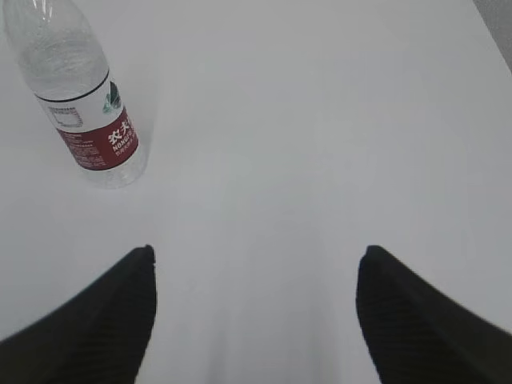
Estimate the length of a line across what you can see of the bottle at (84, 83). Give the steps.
Physical span ≈ 5.8 cm
Edges: (40, 103), (110, 72)
Apparent span = sqrt((110 - 40)^2 + (103 - 72)^2) = 77 px
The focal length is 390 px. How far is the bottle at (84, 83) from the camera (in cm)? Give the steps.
Depth = focal length * physical span / apparent span = 390 * 5.8 / 77 = 29.4 cm
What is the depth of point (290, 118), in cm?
45.6
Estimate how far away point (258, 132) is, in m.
0.444
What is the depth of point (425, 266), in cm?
35.0
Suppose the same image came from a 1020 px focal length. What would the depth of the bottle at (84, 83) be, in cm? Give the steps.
Depth = focal length * physical span / apparent span = 1020 * 5.8 / 77 = 76.8 cm
